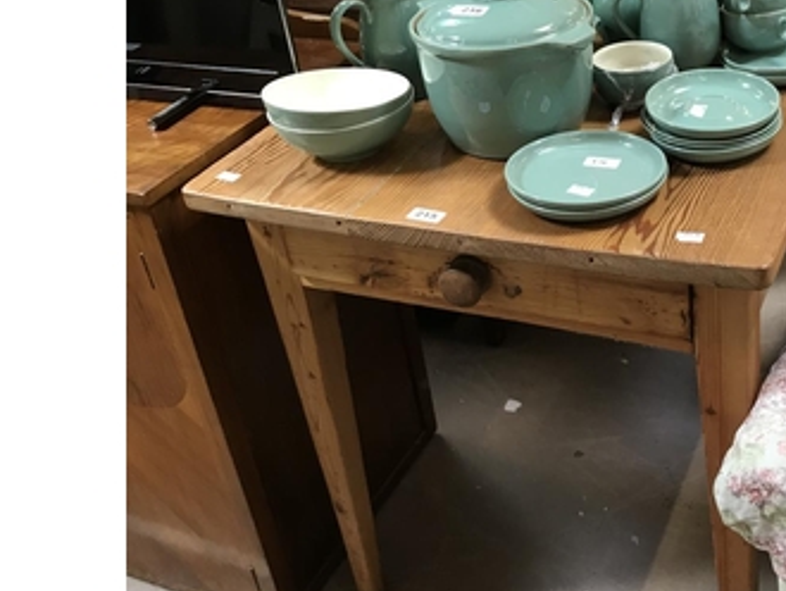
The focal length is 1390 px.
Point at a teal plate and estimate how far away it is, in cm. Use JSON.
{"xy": [584, 170], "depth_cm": 163.3}
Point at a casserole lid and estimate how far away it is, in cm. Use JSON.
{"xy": [503, 17], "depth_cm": 164.6}
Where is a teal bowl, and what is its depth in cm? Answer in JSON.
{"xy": [346, 137], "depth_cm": 169.1}
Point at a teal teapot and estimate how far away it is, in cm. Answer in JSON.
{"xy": [387, 17], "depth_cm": 182.3}
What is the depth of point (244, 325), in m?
1.942
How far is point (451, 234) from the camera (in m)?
1.592
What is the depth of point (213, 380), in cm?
189.3
